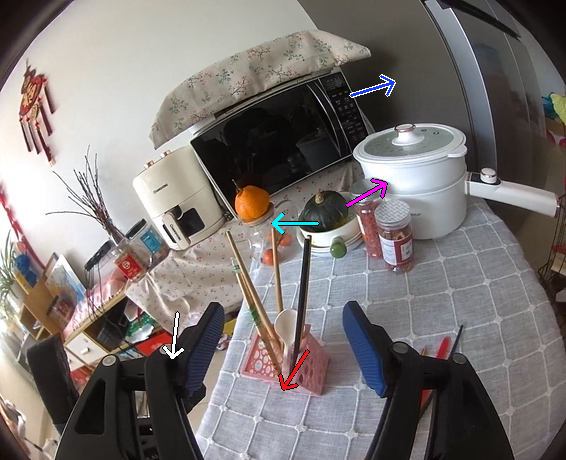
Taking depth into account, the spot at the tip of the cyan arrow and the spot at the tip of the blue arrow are 57.8 centimetres apart.
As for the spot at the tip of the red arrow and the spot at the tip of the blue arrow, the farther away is the spot at the tip of the blue arrow.
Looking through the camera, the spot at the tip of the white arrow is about 7.0 centimetres away.
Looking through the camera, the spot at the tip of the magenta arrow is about 32.5 centimetres away.
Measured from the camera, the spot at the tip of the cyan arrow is 49.5 centimetres away.
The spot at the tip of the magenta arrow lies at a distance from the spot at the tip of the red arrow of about 36.7 centimetres.
